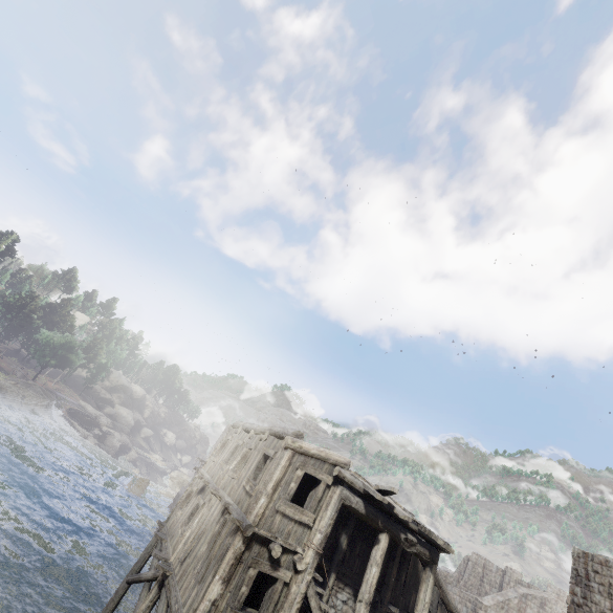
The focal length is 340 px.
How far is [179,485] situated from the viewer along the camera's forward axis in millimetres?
55161

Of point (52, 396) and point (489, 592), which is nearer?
point (489, 592)

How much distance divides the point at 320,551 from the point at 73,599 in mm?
14879

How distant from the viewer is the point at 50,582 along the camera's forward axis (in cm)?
1663

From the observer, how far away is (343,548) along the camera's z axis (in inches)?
500

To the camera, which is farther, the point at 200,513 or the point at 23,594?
the point at 23,594

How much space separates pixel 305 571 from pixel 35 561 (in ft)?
55.4

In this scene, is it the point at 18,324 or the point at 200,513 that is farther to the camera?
the point at 18,324

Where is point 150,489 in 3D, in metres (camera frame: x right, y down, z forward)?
(-21.82, 25.56, 46.76)

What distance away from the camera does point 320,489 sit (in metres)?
11.0

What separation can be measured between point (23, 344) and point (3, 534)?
242ft

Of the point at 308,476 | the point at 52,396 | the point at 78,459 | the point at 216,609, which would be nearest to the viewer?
the point at 216,609

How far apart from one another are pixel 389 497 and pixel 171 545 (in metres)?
9.14

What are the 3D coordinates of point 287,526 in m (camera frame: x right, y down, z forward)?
(-0.59, 6.73, 10.36)

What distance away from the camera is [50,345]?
63.5m

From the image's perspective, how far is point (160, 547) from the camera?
608 inches

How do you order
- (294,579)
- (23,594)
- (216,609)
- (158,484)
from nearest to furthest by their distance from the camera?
(216,609) → (294,579) → (23,594) → (158,484)

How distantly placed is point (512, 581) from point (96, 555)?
144 ft

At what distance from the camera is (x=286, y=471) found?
35.5 feet

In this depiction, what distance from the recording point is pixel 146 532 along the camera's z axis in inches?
1183

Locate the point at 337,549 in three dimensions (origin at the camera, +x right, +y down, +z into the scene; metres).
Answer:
(1.15, 9.05, 12.66)

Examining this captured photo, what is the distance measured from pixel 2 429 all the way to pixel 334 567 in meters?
37.5

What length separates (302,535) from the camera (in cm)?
1050
